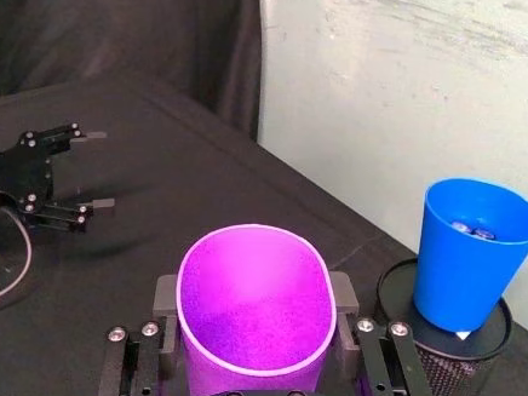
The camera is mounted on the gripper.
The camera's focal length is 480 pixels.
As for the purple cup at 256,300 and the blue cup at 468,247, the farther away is the blue cup.
